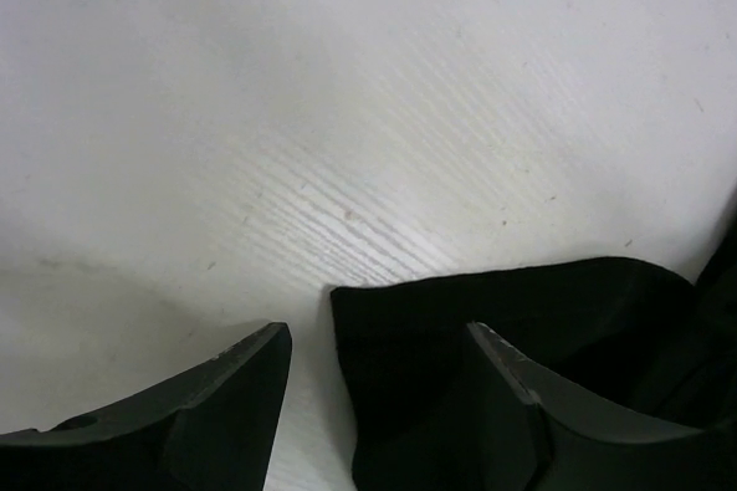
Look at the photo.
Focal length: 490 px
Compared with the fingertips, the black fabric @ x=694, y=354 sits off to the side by 5.7 inches right.
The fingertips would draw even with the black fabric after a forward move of 1.2 inches.
